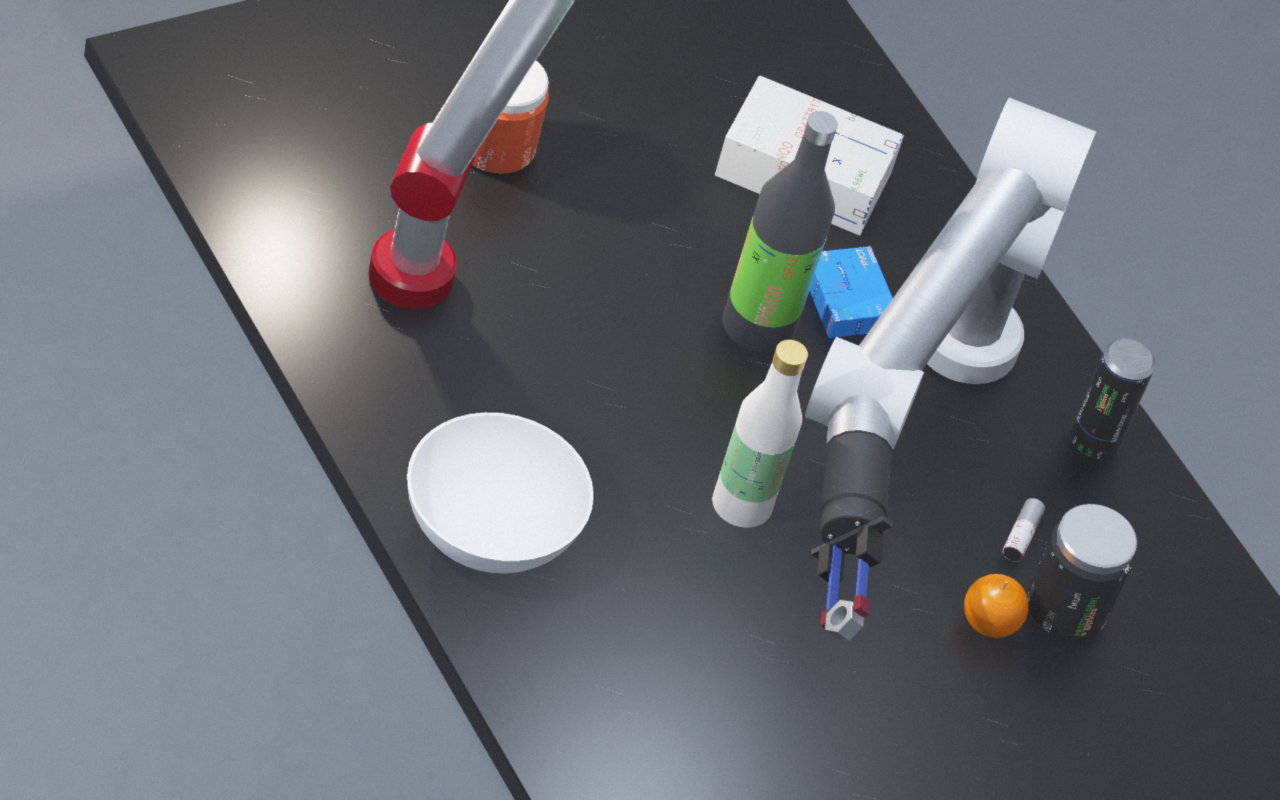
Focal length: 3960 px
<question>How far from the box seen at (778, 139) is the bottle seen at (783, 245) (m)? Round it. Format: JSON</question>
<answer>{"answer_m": 0.3}</answer>
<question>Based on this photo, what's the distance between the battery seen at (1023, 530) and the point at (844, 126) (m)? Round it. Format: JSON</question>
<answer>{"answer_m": 0.5}</answer>
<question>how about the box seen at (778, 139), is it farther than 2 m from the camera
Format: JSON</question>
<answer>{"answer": true}</answer>
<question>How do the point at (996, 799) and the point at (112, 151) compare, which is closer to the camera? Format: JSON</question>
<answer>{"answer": "point at (996, 799)"}</answer>
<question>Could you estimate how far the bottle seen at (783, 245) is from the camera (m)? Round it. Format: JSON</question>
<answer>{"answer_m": 3.9}</answer>
